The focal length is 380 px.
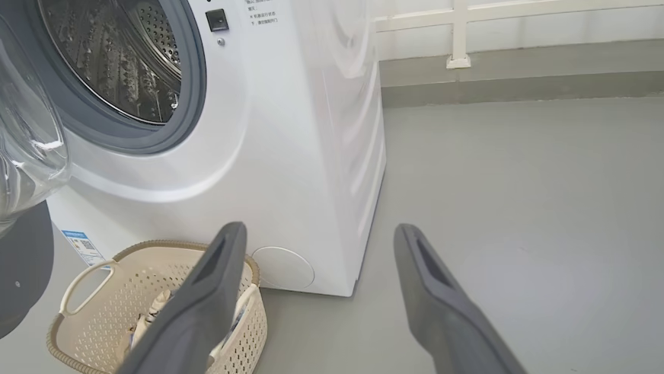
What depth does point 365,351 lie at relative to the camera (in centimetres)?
56.6

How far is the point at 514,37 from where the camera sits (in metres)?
1.32

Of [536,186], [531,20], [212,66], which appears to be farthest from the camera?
[531,20]

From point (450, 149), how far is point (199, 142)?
67.8 cm

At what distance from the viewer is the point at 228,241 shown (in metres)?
0.10

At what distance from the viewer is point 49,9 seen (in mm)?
559

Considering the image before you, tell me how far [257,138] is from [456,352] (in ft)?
1.40

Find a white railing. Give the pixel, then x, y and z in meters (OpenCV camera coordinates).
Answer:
(584,1), at (0.699, -0.516, 1.081)

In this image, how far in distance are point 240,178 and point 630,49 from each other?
126.8 cm

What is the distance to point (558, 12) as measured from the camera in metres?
1.11

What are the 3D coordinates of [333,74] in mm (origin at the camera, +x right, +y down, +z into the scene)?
(0, -147, 496)

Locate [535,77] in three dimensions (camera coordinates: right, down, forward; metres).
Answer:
(0.576, -0.311, 1.106)

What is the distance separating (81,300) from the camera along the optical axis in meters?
0.56

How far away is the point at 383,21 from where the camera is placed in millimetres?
1235

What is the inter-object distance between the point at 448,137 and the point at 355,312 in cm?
60.7

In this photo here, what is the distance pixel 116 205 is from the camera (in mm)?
625

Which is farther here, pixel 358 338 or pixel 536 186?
pixel 536 186

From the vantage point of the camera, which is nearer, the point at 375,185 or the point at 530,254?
the point at 530,254
